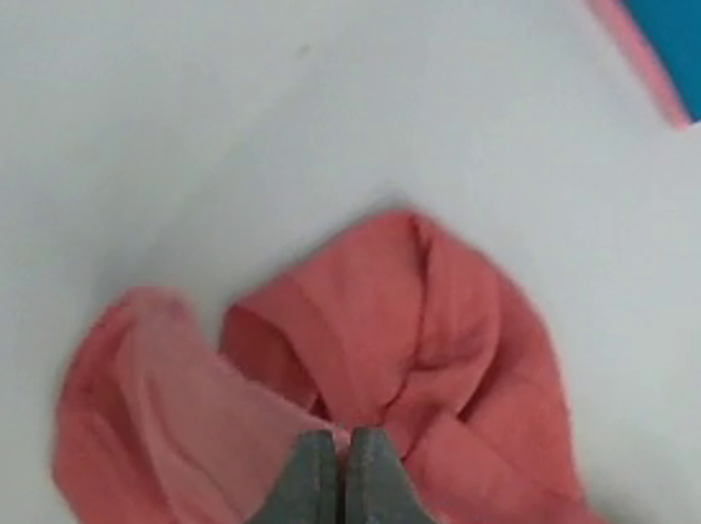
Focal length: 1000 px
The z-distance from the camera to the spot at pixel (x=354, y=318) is 41.4 cm.
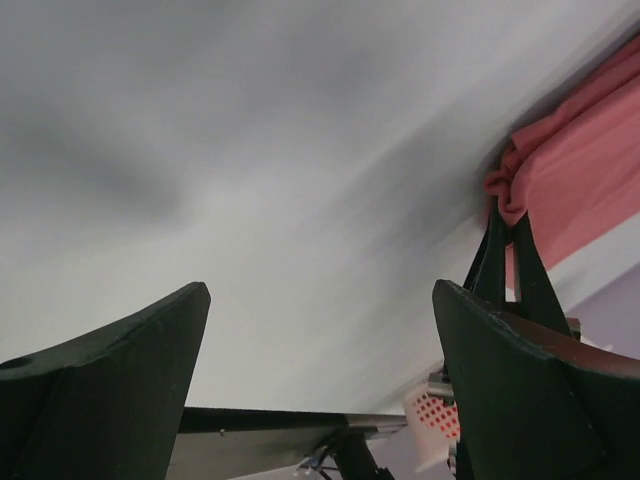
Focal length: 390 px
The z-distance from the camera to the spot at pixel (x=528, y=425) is 8.1 cm.
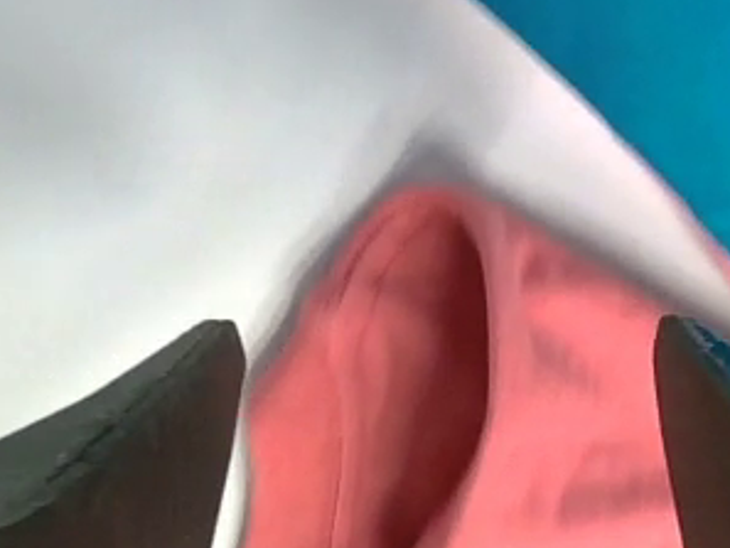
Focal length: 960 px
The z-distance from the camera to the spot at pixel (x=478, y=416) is 21.5 cm.
